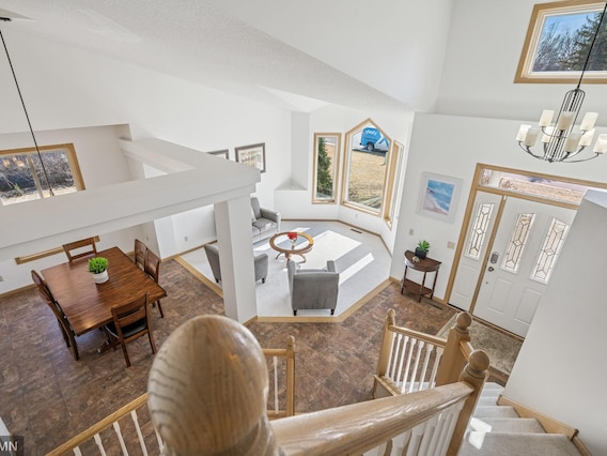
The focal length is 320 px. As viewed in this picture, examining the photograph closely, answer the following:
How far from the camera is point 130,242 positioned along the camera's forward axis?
652 cm

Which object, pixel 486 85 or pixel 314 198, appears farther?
pixel 314 198

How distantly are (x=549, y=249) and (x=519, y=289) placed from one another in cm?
68

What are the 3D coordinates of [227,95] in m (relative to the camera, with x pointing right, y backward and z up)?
(-1.59, -6.58, 2.72)

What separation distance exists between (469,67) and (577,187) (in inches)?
80.8

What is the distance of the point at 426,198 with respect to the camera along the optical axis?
17.0 ft

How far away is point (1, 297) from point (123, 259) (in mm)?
2336

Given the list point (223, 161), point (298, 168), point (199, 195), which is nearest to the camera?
point (199, 195)

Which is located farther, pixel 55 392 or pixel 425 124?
pixel 425 124

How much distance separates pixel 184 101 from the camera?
19.6 ft

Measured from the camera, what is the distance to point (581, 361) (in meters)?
2.49

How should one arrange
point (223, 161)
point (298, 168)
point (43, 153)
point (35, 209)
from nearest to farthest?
point (35, 209) → point (223, 161) → point (43, 153) → point (298, 168)

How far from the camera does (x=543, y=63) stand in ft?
13.3

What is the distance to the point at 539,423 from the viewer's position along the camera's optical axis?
108 inches

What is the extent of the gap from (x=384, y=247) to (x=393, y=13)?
4987 mm

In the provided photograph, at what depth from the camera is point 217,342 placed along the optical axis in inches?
12.4

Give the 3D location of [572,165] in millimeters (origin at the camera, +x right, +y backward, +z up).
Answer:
(3112, -3871, 725)

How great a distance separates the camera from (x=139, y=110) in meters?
5.42

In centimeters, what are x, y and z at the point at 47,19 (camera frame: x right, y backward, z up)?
(-242, -294, 196)

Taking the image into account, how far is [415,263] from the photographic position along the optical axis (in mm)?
5270

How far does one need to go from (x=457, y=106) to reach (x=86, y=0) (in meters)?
4.54

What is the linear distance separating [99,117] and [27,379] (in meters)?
3.81

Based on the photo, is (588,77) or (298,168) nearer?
(588,77)
